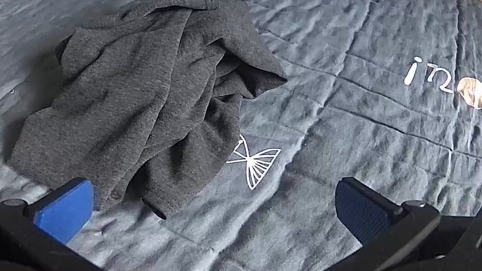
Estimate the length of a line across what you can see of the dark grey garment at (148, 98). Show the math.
True span ≈ 19.8 cm
Edges: (68, 40), (228, 156)
Apparent span = √((228 − 68)² + (156 − 40)²) = 198 px
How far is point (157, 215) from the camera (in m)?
0.30
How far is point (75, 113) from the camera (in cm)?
33.5
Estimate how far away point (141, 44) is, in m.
0.35
